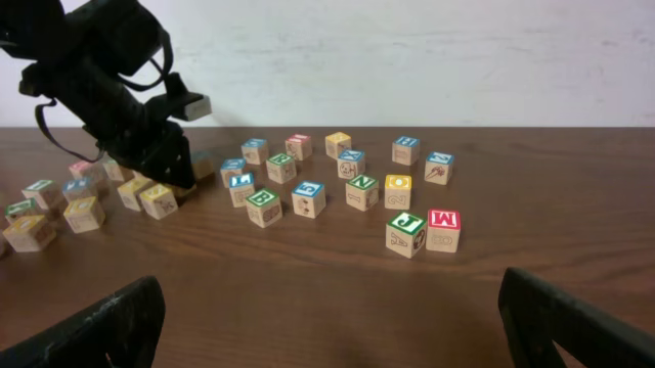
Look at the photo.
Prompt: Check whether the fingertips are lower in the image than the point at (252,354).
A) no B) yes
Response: A)

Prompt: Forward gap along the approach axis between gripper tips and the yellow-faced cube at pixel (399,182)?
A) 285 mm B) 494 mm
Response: A)

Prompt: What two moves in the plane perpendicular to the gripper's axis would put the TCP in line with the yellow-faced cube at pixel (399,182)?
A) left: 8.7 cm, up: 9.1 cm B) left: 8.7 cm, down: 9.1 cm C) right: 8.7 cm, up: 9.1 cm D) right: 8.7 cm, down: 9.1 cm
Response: D)

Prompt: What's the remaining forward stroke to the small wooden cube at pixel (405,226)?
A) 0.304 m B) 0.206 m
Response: B)

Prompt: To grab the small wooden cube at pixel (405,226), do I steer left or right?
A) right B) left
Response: A)

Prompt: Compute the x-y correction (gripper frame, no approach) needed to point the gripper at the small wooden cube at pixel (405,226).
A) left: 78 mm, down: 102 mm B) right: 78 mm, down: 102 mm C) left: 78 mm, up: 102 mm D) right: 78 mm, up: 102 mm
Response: B)

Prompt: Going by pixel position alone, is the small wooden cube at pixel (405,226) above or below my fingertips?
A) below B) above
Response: B)

